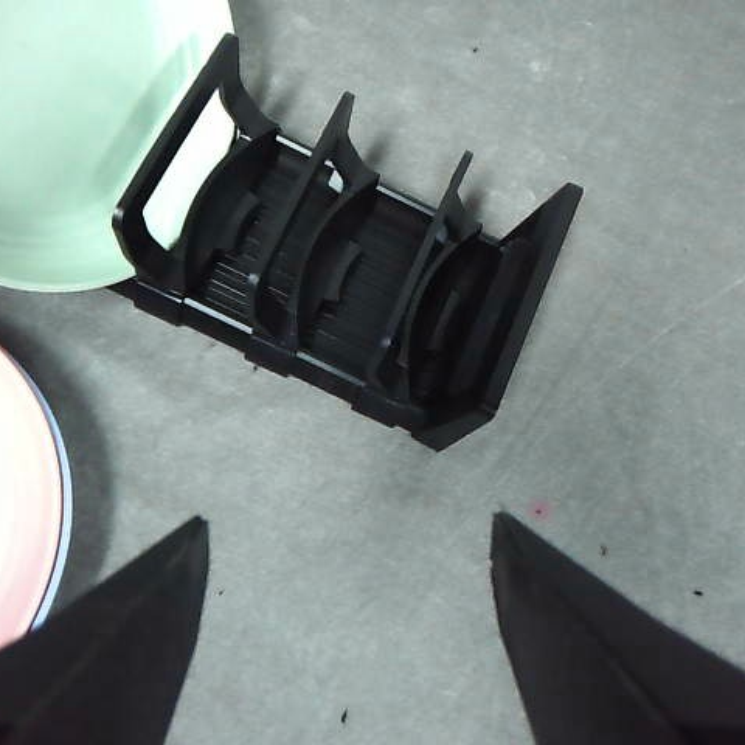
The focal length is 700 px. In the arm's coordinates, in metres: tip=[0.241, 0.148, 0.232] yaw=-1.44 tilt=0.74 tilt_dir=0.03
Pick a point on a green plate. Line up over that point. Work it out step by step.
Green plate: at (3, 120)
Going straight down, the gripper lands at: (300, 597)
Error right in the image ≈ -0.133 m
Error up in the image ≈ 0.182 m
Image right, in the arm's axes = (cos(yaw), sin(yaw)) = (cos(-1.44), sin(-1.44)) = (0.130, -0.991)
Image up, in the arm's axes = (-sin(yaw), cos(yaw)) = (0.991, 0.130)
Move = error right · image right + error up · image up = -0.133 · (0.130, -0.991) + 0.182 · (0.991, 0.130) = (0.163, 0.155) m
Target = tip + move = (0.241, 0.148) + (0.163, 0.155) = (0.404, 0.303) m
Distance to move = √(0.163² + 0.155²) = 0.225 m
Lined up before moving (within 0.02 m)? 0.225 ≥ 0.02, so no
